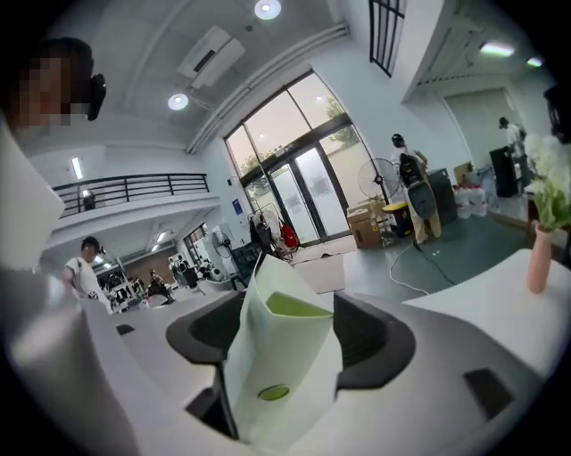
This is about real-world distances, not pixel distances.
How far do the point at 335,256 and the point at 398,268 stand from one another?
1.181m

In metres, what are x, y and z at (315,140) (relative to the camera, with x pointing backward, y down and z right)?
(-2.814, -1.983, 0.711)

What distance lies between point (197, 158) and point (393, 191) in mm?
6024

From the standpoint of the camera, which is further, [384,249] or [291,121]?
[291,121]

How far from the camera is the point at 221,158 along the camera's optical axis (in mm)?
3834

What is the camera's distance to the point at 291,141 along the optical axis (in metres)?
3.094

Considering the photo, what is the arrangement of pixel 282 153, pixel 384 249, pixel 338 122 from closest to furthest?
pixel 384 249 → pixel 338 122 → pixel 282 153

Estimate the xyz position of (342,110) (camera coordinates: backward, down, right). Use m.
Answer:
(-2.404, -2.627, 1.316)

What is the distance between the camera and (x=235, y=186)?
3822 mm

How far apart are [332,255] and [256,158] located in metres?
3.265

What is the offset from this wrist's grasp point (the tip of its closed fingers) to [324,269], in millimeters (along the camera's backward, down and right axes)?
(-1991, 694, 651)

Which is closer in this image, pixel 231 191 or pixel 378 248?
pixel 378 248

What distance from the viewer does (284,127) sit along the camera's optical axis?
10.108 feet

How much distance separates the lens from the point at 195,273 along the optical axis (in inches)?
175.64

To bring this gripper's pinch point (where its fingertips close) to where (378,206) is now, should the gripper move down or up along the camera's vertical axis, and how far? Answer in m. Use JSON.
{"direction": "up", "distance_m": 0.383}

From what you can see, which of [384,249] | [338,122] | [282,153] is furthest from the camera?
[282,153]

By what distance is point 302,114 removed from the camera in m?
2.778

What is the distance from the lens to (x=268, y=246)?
105.71 inches

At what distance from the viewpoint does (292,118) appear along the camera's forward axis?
2924mm

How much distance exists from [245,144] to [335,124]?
8.613 feet

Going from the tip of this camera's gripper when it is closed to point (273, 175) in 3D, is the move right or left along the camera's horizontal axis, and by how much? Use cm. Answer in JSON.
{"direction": "left", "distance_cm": 31.7}

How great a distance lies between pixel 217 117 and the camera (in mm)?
3133

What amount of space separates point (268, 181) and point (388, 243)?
3.127 metres

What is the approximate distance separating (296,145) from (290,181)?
2.996ft

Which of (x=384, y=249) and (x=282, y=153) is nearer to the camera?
(x=384, y=249)

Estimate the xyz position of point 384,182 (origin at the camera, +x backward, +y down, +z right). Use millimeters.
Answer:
(-2180, -815, 1908)

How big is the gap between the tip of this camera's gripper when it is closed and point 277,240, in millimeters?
3184
